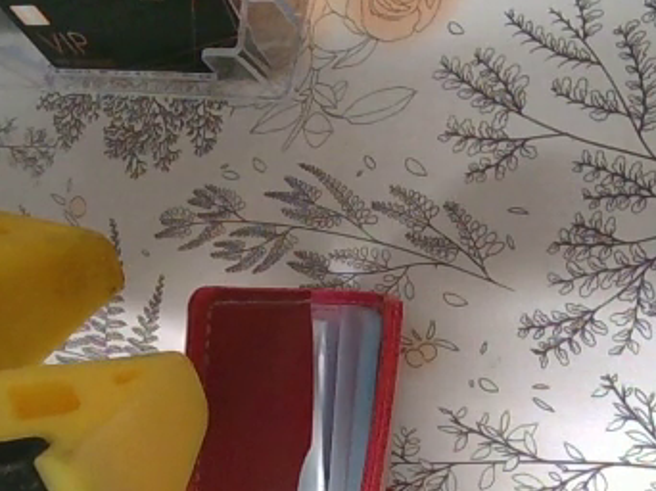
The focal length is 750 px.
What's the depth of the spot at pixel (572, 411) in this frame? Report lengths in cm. Looks like 18.8 cm.
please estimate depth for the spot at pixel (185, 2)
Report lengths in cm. Approximately 20.4 cm.
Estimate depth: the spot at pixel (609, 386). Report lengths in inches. 7.3 in.
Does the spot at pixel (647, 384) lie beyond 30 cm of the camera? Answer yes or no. no
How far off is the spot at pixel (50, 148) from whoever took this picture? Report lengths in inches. 10.3 in.
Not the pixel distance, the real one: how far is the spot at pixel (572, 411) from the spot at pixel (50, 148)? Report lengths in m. Approximately 0.190 m.
